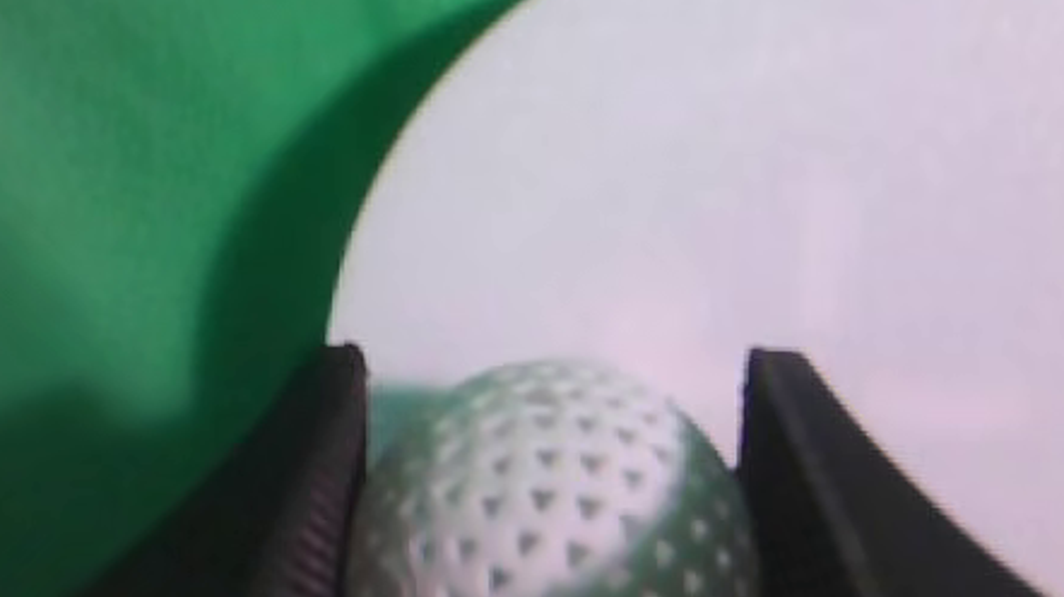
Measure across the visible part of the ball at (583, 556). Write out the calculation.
Real span ≈ 3.5 cm
Edge pixels: (352, 556), (754, 556)
Apparent span = 754 − 352 = 402 px
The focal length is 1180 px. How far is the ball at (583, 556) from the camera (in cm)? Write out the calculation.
Distance = focal length × real span ÷ apparent span = 1180 × 3.5 ÷ 402 = 10.3 cm
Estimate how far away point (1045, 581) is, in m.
0.150
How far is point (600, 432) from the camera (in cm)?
10.4
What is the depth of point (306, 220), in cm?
16.1
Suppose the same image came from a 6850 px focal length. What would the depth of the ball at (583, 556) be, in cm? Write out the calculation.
Distance = focal length × real span ÷ apparent span = 6850 × 3.5 ÷ 402 = 59.6 cm
